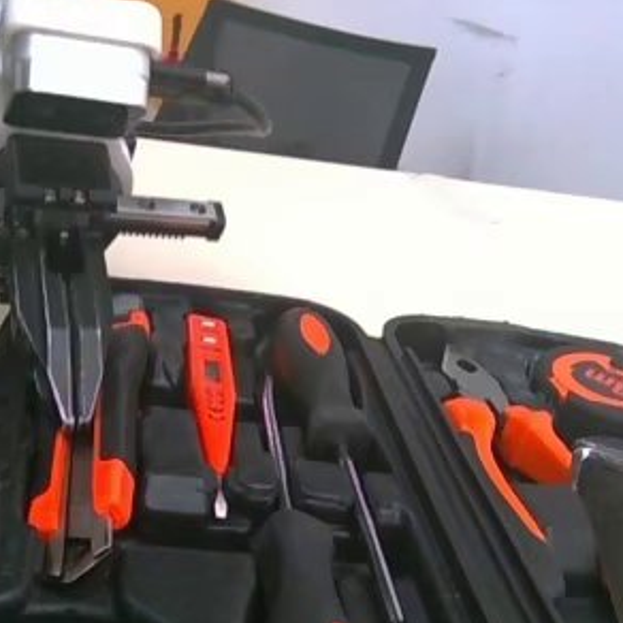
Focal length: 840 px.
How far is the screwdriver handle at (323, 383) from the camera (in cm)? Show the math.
Real span ~ 2.3 cm
Opposite edges: (291, 394), (348, 375)
Span in pixels = sqrt((348 - 291)**2 + (394 - 375)**2) = 60 px
Depth = focal length * real span / span in pixels = 840 * 2.3 / 60 = 32.2 cm
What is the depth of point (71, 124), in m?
0.269
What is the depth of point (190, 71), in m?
0.284
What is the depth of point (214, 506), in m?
0.258
